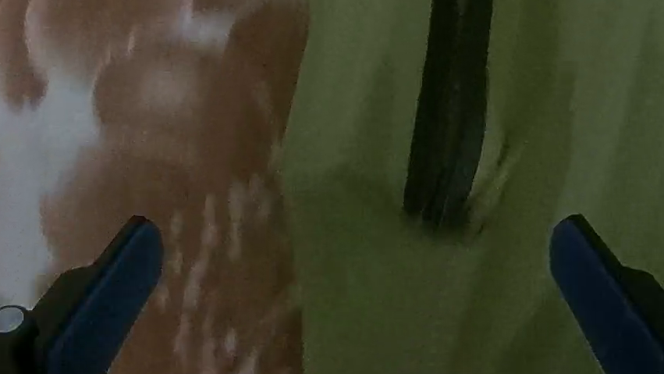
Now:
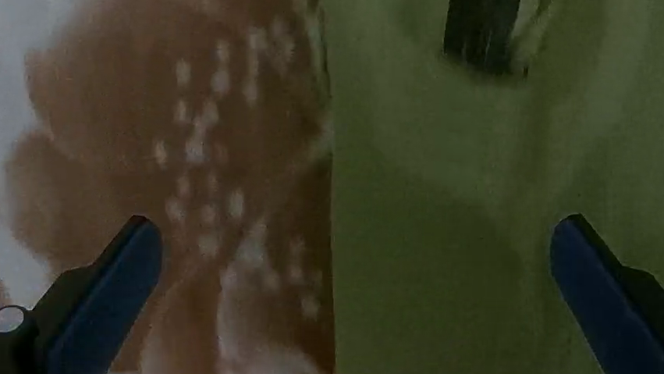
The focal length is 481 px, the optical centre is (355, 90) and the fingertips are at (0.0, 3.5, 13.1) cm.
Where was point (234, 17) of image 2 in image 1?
[216, 174]
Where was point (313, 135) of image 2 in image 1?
[291, 283]
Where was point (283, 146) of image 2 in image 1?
[266, 293]
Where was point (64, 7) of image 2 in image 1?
[66, 155]
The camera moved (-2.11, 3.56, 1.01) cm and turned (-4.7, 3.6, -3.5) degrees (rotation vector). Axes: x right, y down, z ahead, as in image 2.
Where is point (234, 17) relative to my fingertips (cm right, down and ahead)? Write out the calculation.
Same point in image 1: (216, 174)
Lens distortion: small
Without the rotation = (216, 174) rotated by (4.7, -3.6, 3.5) degrees = (180, 126)
Shift in y = 126 − 17 = 109 px
Pixels from centre = 126 − 90 = 36 px
Depth = (focal length × move down − pixels from centre × move ahead) ÷ shift = (481 × 3.56 − 36 × 1.01) ÷ 109 = (1712.36 − 36.36) ÷ 109 = 1676 ÷ 109 = 15.4 cm
Right of the camera ≈ -4.0 cm
Down from the camera ≈ -2.4 cm
From the fingertips = (right, down, depth) − fingertips = (-4.0, -2.4, 15.4) − (0.0, 3.5, 13.1) = (-4.0, -5.9, 2.3) cm
Is that point where the fingertips would close? no
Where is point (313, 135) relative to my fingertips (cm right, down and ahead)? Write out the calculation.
Same point in image 1: (291, 283)
Lens distortion: too large to triangulate
Depth ≈ 13.7 cm
Right of the camera = (x − centre x) × depth ÷ focal length = (313 − 355) × 13.7 ÷ 481 = -1.2 cm
Down from the camera = (y − centre y) × depth ÷ focal length = (135 − 90) × 13.7 ÷ 481 = 1.3 cm
From the fingertips = (right, down, depth) − fingertips = (-1.2, 1.3, 13.7) − (0.0, 3.5, 13.1) = (-1.2, -2.2, 0.6) cm
Is that point where the fingertips would close? no
